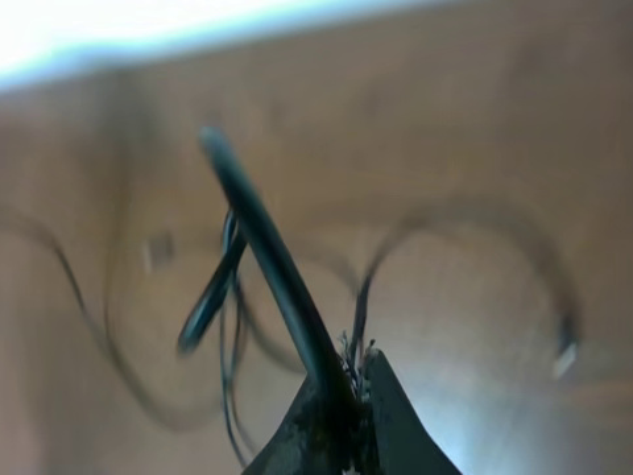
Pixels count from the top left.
Work out how far pixel 600,345 is from the camera's viewpoint.
Answer:
Approximately 30.2 cm.
Compare the depth of pixel 148,446 and pixel 620,389; which is closer to the camera?
Answer:
Pixel 620,389.
Measure the straight-line distance from pixel 180,413 to pixel 608,74.
Answer:
Approximately 53.2 cm.
What's the range from the camera to pixel 294,354?
Answer:
Approximately 42.8 cm.
Length of the straight line joining pixel 620,389 and pixel 294,354?
Answer:
Approximately 27.5 cm.
which is nearer, pixel 180,413 or pixel 608,74
Answer:
Pixel 608,74.
Please report the distance between the lens and pixel 613,379.
Answer:
Approximately 29.5 cm.
